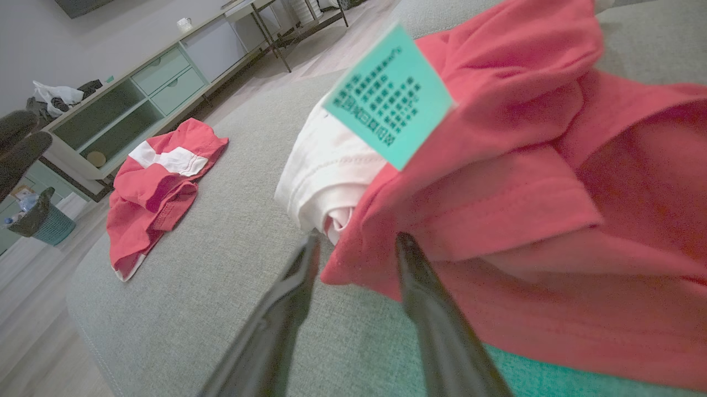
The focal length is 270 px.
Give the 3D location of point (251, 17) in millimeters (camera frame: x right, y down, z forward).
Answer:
(-865, -1720, 2245)

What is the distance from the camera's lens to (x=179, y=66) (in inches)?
72.44

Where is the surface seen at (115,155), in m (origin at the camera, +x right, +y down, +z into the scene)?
(-1.551, -0.429, 1.723)

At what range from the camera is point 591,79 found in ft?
0.337

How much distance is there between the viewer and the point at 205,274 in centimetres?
21.1

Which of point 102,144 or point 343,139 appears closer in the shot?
point 343,139

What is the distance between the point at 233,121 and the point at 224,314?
363 mm

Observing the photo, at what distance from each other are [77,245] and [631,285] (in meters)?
2.170

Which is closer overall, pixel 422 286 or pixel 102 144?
pixel 422 286

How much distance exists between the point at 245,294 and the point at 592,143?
0.193m

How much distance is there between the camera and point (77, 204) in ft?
6.777

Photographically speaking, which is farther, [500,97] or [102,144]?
[102,144]

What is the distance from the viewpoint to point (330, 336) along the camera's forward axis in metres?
0.135

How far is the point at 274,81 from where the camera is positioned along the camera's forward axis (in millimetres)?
1959

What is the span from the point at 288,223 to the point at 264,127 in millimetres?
197

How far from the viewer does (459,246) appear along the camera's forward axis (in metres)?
0.096

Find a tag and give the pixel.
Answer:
[389,110]

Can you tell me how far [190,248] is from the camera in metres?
0.241
